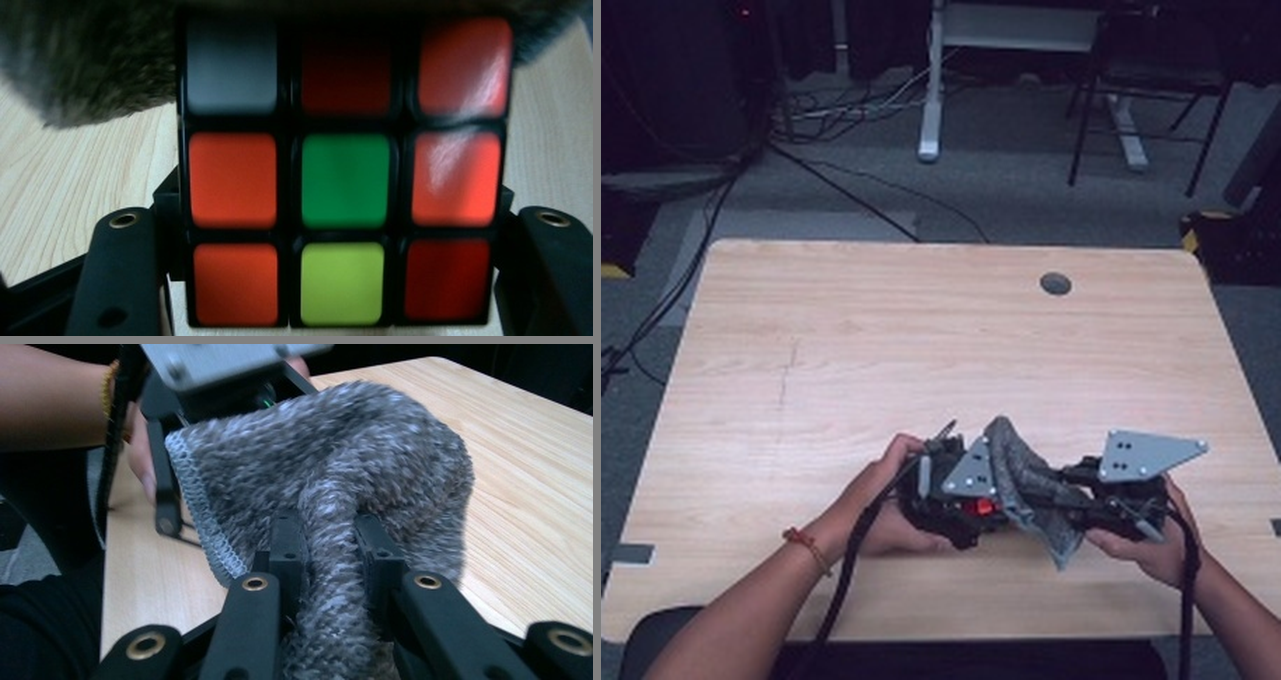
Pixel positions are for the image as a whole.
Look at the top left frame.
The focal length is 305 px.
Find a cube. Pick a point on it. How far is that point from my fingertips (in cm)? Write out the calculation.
Where the fingertips would meet: at (323, 173), depth ≈ 11.2 cm
Cube: at (343, 171), depth ≈ 6.4 cm
Forward = object depth - fingertip depth = 6.4 - 11.2 = -4.8 cm
Right of the fingertips ≈ 0.0 cm
Down from the fingertips ≈ -0.1 cm
Straight-line distance = √(forward² + right² + down²) = √((-4.8)² + 0.0² + (-0.1)²) = 4.8 cm
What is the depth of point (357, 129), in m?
0.063
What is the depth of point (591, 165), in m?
0.142
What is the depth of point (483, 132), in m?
0.061
